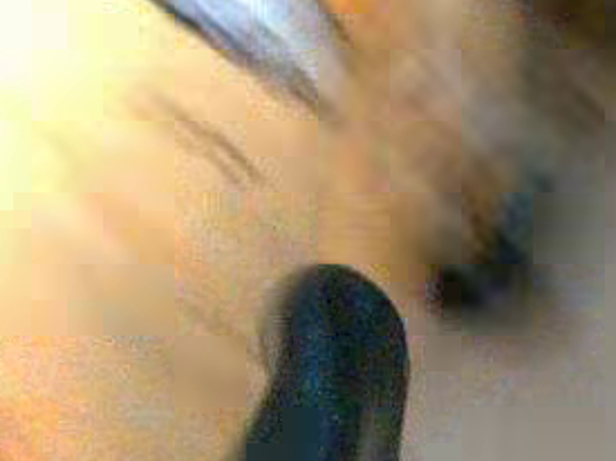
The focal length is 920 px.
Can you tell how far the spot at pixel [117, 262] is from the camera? Its depth is about 0.331 meters.
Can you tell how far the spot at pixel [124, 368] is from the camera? Its depth is about 0.321 meters.
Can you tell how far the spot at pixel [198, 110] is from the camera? Its depth is about 0.392 meters.
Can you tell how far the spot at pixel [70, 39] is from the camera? Its depth is about 0.354 meters.
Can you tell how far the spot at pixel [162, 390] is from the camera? Its depth is about 0.338 meters.
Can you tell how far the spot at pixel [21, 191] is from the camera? Its depth is about 0.309 meters.
